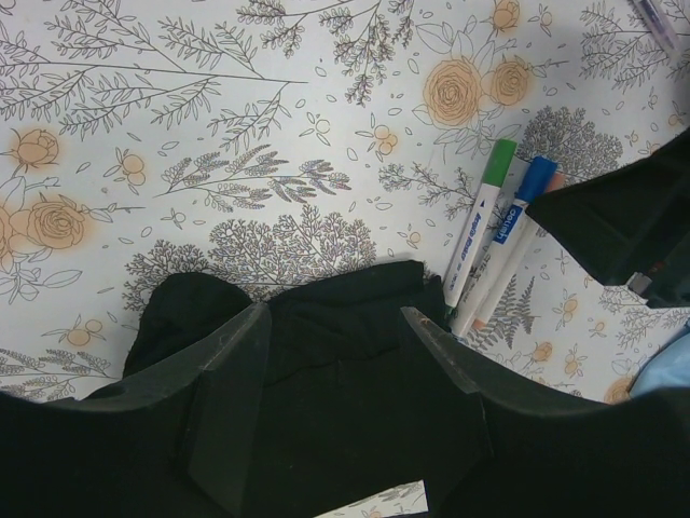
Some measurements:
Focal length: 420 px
farther from camera: the spot at pixel 413,221 or the spot at pixel 174,317?
A: the spot at pixel 174,317
B: the spot at pixel 413,221

B

How much farther away does the spot at pixel 297,262 sit than the spot at pixel 475,391?
A: 192 millimeters
B: 31 millimeters
C: 105 millimeters
D: 57 millimeters

A

Roughly how far is the spot at pixel 472,119 from the spot at pixel 174,317 in the actual scene?
A: 217 millimeters
B: 52 millimeters
C: 106 millimeters
D: 25 millimeters

A

Along the viewing direction, how far away is the spot at pixel 355,44?
A: 237 millimeters
B: 399 millimeters

A

Identify whichever of the spot at pixel 562,285 and the spot at pixel 472,119 lies farther from the camera.
A: the spot at pixel 472,119
B: the spot at pixel 562,285

B

how far between the spot at pixel 475,391 and the spot at pixel 297,262
A: 349 millimeters
B: 610 millimeters
C: 199 millimeters
D: 114 millimeters

C

